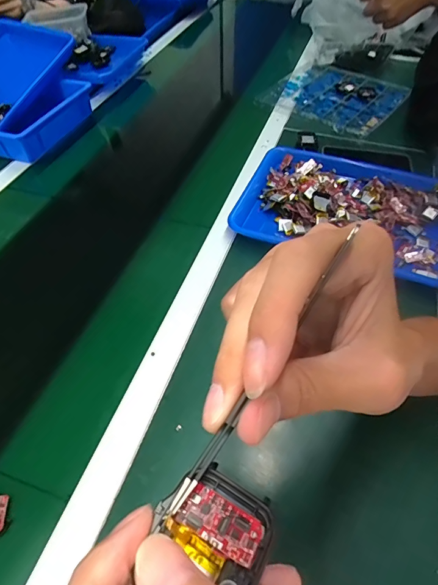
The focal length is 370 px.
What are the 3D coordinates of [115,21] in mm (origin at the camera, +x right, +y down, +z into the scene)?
(-292, -765, 1057)

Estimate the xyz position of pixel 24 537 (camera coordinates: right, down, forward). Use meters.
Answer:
(-0.180, 0.227, 0.347)

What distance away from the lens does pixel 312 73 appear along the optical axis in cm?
94.2

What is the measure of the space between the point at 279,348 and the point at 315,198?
540 mm

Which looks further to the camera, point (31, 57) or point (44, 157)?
point (31, 57)

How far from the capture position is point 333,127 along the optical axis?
2.616 ft

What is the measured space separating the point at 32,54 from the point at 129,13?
35.2 centimetres

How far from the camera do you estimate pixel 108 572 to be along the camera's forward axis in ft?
0.356

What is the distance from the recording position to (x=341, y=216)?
1.942 ft

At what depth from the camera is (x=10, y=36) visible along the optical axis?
86.9 cm

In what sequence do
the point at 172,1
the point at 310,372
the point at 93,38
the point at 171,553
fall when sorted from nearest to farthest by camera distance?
the point at 171,553, the point at 310,372, the point at 93,38, the point at 172,1

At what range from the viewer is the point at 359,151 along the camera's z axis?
0.723 metres

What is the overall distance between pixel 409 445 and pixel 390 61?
1.002 metres

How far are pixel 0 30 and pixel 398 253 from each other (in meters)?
0.999

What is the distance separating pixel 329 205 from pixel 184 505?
0.539 meters

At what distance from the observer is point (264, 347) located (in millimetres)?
122

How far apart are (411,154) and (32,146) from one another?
73.3cm

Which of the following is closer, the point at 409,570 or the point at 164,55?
the point at 409,570

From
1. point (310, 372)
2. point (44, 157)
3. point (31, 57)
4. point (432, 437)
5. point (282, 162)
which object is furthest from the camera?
point (31, 57)

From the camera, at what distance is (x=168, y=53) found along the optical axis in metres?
1.254

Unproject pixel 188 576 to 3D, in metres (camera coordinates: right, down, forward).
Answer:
(-0.009, 0.083, 0.109)

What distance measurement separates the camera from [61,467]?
38.3cm

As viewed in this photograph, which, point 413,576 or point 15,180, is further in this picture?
point 15,180
